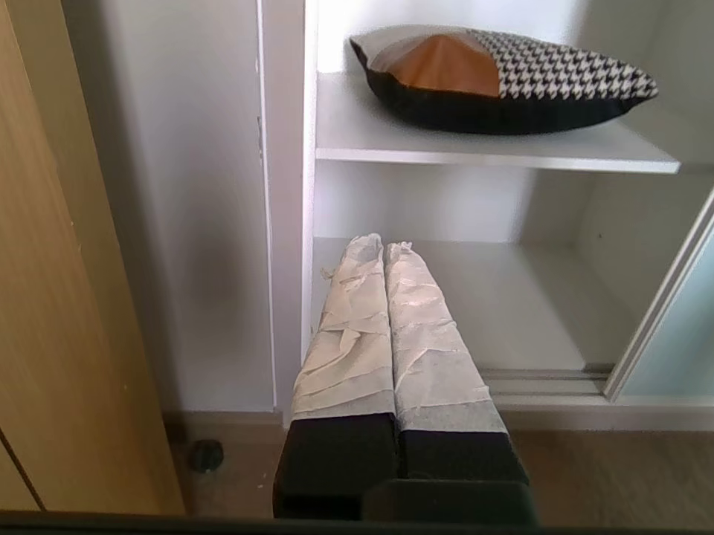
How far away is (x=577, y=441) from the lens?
0.931 meters

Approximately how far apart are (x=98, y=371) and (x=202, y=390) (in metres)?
0.437

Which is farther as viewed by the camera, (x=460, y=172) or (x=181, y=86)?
(x=460, y=172)

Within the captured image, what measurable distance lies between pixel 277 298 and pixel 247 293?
0.046 meters

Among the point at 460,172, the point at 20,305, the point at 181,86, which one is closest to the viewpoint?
the point at 20,305

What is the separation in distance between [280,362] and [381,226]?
577 millimetres

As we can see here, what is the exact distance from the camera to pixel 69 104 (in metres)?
0.261

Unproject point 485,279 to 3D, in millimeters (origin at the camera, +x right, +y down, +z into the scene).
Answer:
(309, 30, 1190)

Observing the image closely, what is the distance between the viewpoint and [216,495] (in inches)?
31.49

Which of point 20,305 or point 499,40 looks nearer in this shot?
point 20,305

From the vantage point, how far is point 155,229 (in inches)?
23.17

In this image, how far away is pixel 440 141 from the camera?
2.452ft

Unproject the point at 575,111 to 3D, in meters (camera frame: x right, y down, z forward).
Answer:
(0.324, -0.231, 0.740)

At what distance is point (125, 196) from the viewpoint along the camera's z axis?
55.8cm

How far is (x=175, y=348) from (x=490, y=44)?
0.680m

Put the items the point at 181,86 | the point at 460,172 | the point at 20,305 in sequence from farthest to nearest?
the point at 460,172 → the point at 181,86 → the point at 20,305

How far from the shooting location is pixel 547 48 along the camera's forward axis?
77.4 cm

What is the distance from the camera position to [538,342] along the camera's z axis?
1039mm

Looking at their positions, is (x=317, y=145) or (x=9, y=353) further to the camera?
(x=317, y=145)

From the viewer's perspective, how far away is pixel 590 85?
731 mm

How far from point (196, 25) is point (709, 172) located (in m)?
0.744

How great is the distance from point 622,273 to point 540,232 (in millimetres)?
234

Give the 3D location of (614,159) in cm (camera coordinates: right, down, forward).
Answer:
(37.9, -15.9, 73.6)
